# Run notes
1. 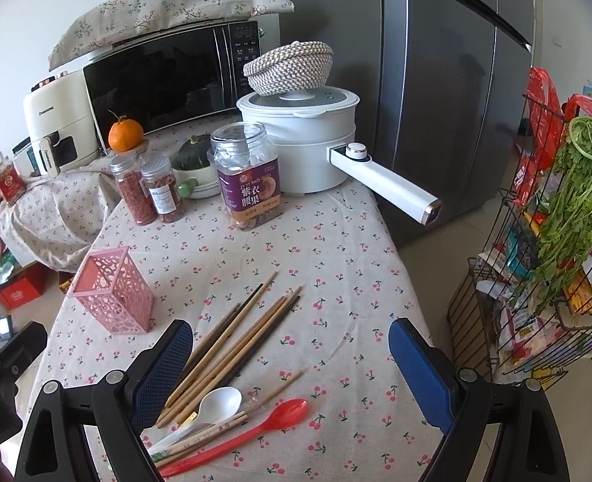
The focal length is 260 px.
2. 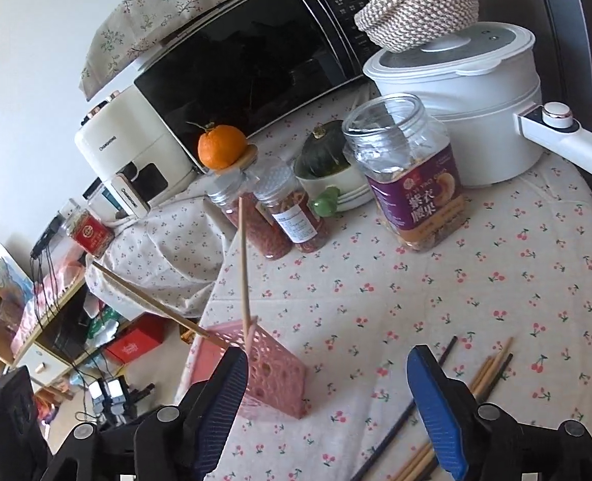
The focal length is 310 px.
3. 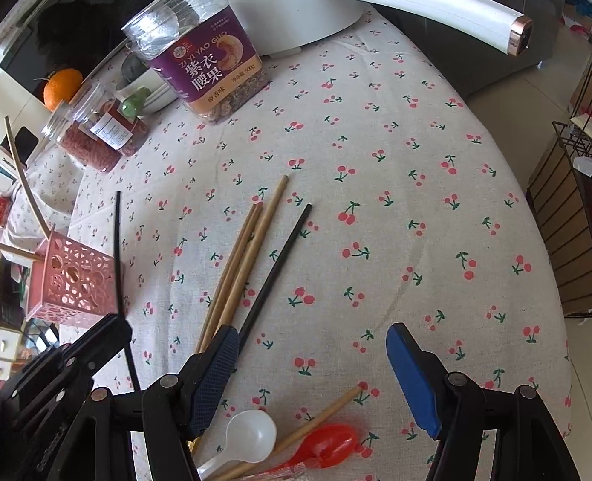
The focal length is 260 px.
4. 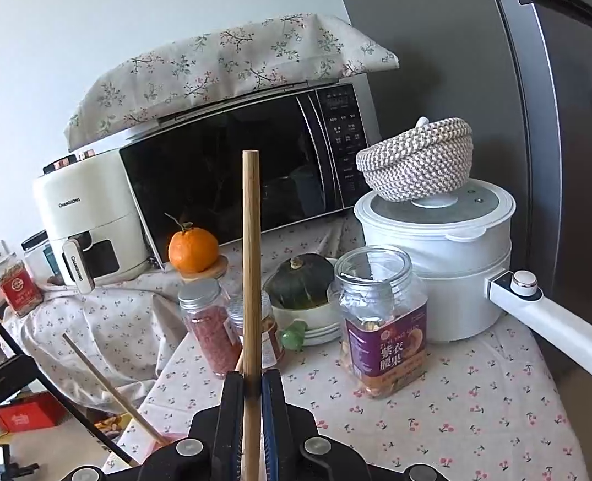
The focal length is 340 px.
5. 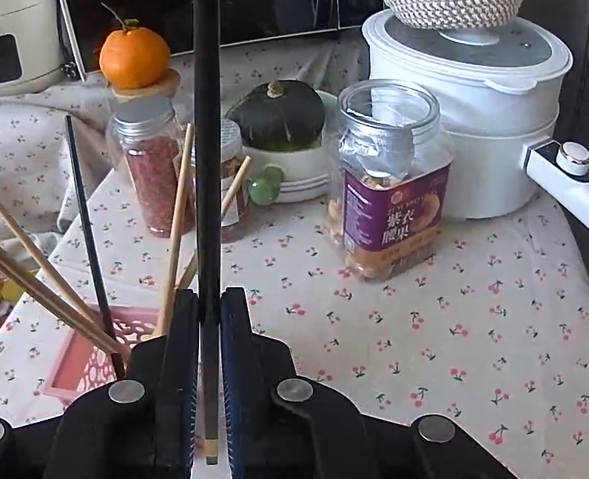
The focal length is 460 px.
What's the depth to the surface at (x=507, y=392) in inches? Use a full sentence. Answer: Judging by eye, the surface at (x=507, y=392) is 13 inches from the camera.
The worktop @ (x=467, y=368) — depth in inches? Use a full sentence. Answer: The estimated depth of the worktop @ (x=467, y=368) from the camera is 14 inches.
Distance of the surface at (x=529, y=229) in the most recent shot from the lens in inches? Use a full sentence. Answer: The depth of the surface at (x=529, y=229) in the most recent shot is 18 inches.
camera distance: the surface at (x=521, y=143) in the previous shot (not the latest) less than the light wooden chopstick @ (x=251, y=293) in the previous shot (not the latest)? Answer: no
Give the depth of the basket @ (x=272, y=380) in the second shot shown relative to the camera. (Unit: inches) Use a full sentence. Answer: In camera coordinates, the basket @ (x=272, y=380) in the second shot shown has a depth of 11 inches.
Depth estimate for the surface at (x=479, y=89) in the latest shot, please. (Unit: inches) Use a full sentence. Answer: The distance between the lens and the surface at (x=479, y=89) in the latest shot is 14 inches.
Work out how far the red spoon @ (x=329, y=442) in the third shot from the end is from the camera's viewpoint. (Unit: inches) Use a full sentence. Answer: In camera coordinates, the red spoon @ (x=329, y=442) in the third shot from the end has a depth of 5 inches.
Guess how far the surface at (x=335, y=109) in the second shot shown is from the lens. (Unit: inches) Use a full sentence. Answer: The surface at (x=335, y=109) in the second shot shown sits 24 inches from the camera.
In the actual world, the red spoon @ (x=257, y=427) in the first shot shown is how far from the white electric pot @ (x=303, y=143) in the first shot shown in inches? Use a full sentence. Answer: Going straight from the red spoon @ (x=257, y=427) in the first shot shown to the white electric pot @ (x=303, y=143) in the first shot shown covers 16 inches.
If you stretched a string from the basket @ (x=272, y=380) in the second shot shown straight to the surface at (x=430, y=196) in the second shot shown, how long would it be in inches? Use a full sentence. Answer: Between the basket @ (x=272, y=380) in the second shot shown and the surface at (x=430, y=196) in the second shot shown, the distance is 10 inches.
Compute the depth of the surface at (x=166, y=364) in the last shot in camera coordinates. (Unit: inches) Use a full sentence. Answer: Along the camera's viewing axis, the surface at (x=166, y=364) in the last shot is 3 inches out.
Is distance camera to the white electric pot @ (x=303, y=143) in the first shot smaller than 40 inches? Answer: yes
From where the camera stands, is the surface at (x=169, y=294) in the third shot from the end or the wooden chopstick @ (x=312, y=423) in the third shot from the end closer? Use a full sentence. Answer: Between the surface at (x=169, y=294) in the third shot from the end and the wooden chopstick @ (x=312, y=423) in the third shot from the end, the one closer to the camera is the wooden chopstick @ (x=312, y=423) in the third shot from the end.
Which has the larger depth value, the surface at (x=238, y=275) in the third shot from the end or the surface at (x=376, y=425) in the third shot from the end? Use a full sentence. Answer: Seen from the camera, of the surface at (x=238, y=275) in the third shot from the end and the surface at (x=376, y=425) in the third shot from the end the further one is the surface at (x=238, y=275) in the third shot from the end.
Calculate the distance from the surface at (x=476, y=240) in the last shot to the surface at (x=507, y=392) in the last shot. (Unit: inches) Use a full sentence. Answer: Going straight from the surface at (x=476, y=240) in the last shot to the surface at (x=507, y=392) in the last shot covers 7 inches.
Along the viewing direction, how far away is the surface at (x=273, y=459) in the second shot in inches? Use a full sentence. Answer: Along the camera's viewing axis, the surface at (x=273, y=459) in the second shot is 10 inches out.
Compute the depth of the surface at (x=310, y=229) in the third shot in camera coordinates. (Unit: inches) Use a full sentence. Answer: The estimated depth of the surface at (x=310, y=229) in the third shot from the camera is 7 inches.
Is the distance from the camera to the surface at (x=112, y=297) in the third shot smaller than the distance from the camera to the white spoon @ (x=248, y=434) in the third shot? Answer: no
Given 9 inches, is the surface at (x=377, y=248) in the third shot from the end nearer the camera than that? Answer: yes
